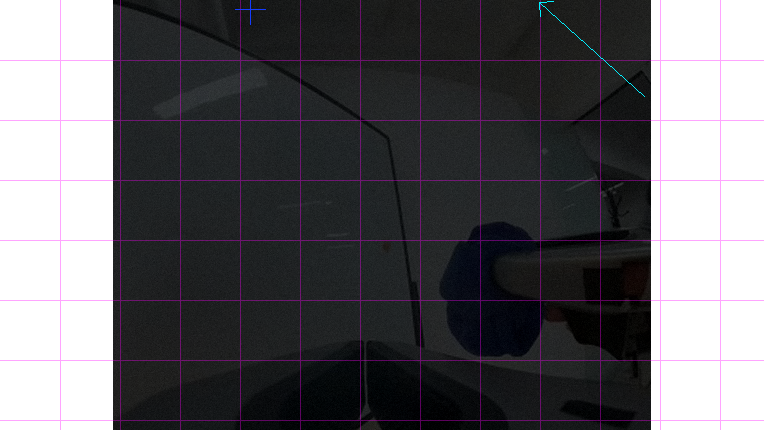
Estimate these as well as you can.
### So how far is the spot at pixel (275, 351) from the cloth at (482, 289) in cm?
~38 cm.

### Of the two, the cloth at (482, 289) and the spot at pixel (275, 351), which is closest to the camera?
The cloth at (482, 289).

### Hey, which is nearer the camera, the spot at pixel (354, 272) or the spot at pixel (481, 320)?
The spot at pixel (481, 320).

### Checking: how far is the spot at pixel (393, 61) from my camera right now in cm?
~156 cm.

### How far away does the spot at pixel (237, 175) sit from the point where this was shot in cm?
~36 cm.

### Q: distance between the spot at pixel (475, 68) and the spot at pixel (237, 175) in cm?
~236 cm.

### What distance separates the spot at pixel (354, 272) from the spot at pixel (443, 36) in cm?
~250 cm.

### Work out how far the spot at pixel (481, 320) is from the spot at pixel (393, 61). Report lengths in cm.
~191 cm.

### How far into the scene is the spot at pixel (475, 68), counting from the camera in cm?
~189 cm.

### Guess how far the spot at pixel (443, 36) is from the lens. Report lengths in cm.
~191 cm.

